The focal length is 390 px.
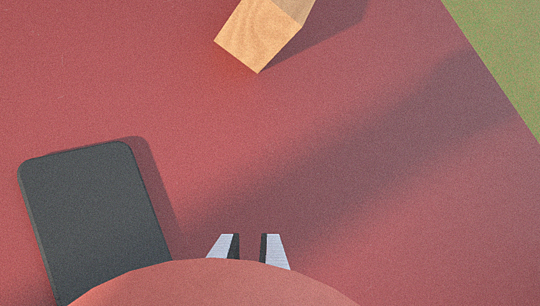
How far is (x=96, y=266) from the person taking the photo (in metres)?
0.232

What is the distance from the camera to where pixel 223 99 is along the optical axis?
334 mm

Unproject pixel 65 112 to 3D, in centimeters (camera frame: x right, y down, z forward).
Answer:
(-13.7, -2.7, 26.3)

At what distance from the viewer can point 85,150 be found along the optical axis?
0.252 m

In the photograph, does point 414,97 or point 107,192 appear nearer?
point 107,192

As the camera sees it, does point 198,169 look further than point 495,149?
No

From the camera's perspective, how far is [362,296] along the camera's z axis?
1.103ft

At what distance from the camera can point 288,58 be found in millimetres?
394

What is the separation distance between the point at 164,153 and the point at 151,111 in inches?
1.37

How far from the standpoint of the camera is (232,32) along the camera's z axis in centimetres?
33.7

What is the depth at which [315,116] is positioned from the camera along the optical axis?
0.385 meters

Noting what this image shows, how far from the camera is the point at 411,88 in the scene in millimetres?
492

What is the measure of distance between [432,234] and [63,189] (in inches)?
13.82

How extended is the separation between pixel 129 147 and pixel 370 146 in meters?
0.247

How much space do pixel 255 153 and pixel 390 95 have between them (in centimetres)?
21.5

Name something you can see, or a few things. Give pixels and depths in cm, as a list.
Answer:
- block (262, 29): 32.3 cm
- phone (90, 217): 24.0 cm

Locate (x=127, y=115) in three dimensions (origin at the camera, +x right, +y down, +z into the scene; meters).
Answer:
(-0.104, -0.027, 0.284)

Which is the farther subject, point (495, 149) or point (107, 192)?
point (495, 149)
